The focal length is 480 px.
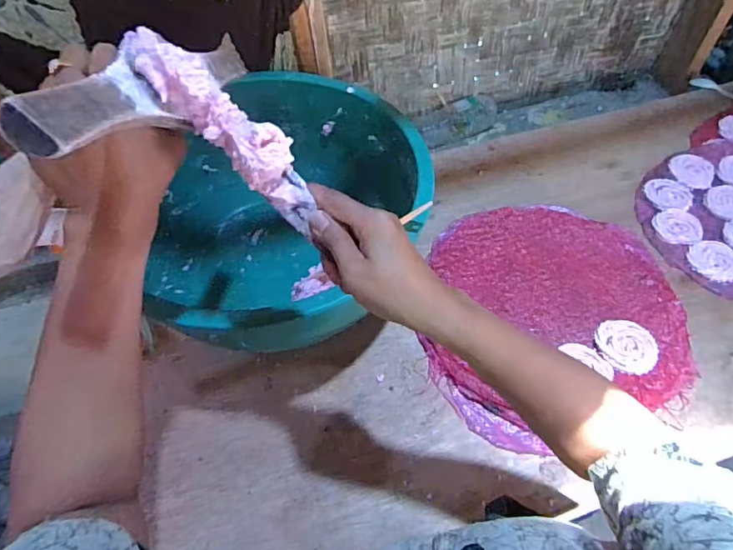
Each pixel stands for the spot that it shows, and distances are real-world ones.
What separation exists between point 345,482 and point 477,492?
0.526 feet

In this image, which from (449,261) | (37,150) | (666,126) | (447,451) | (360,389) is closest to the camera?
(37,150)

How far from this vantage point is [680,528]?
0.862ft

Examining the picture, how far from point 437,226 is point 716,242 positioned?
0.464 metres

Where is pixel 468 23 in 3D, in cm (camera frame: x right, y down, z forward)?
(20.3, -49.6, 93.9)

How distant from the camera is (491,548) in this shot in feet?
1.071

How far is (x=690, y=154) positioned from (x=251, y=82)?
0.801 meters

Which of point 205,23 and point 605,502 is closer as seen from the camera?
point 605,502

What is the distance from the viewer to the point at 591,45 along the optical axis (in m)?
1.046

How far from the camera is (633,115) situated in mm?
946

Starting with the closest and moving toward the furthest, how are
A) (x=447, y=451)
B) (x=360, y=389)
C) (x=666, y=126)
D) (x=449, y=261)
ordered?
(x=447, y=451), (x=360, y=389), (x=449, y=261), (x=666, y=126)

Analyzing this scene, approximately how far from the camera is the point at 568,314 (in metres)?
0.693

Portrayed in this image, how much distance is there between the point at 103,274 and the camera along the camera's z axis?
1.177 feet

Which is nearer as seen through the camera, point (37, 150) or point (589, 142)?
point (37, 150)

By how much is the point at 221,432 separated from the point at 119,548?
31.7 centimetres

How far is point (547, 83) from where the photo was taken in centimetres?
109.3

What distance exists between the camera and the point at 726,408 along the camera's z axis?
0.611 metres

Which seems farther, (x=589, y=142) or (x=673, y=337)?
(x=589, y=142)

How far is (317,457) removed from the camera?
2.003 ft

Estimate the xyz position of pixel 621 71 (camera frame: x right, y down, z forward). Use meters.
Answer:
(0.624, -0.497, 1.128)

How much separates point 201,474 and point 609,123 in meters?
0.951

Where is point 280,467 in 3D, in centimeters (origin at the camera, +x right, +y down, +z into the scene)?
(-10.4, 23.6, 60.4)

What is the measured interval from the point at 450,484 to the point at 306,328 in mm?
287
